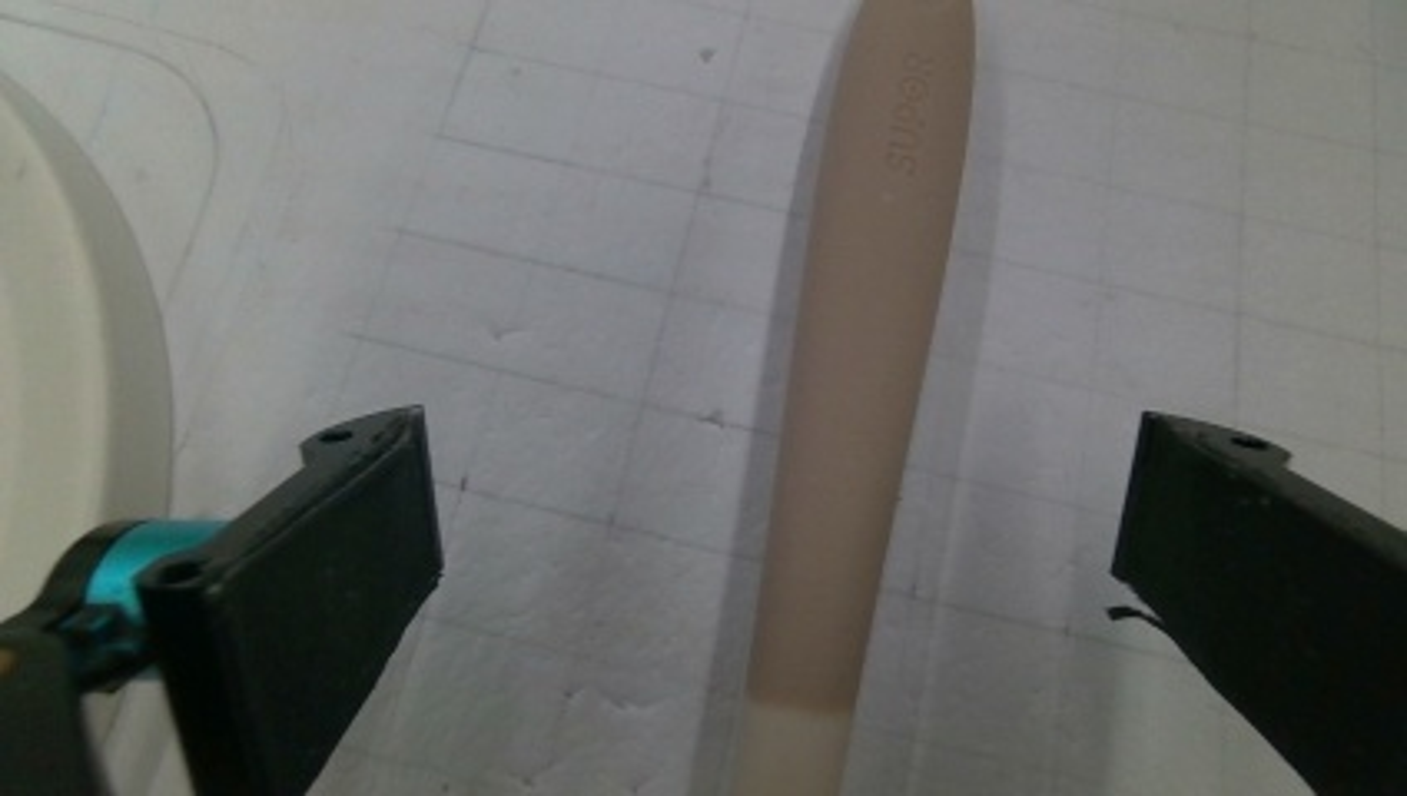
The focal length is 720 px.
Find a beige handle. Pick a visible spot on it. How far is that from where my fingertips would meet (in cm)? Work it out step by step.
Where the fingertips would meet: at (765, 446), depth ≈ 11.4 cm
Beige handle: at (897, 134), depth ≈ 11.2 cm
Forward = object depth − fingertip depth = 11.2 − 11.4 = -0.2 cm
Right of the fingertips ≈ 2.1 cm
Down from the fingertips ≈ -4.8 cm
Straight-line distance = √(forward² + right² + down²) = √((-0.2)² + 2.1² + (-4.8)²) = 5.2 cm
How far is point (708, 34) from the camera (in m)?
0.134
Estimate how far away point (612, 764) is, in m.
0.101
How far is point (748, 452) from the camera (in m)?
0.113
